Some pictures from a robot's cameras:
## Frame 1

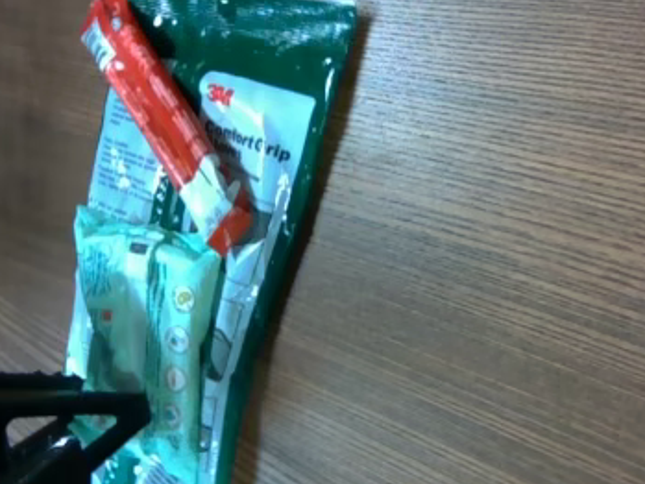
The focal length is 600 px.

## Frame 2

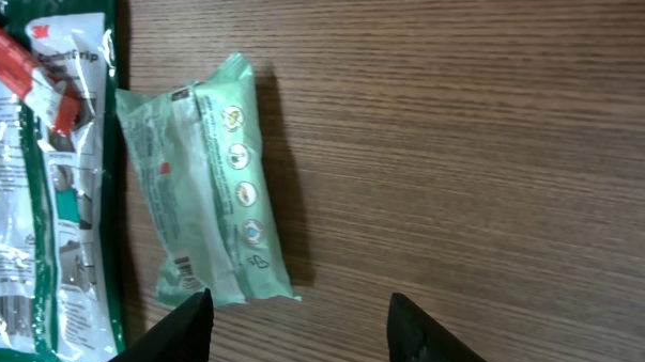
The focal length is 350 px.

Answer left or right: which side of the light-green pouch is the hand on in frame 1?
Right

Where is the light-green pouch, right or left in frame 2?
Left

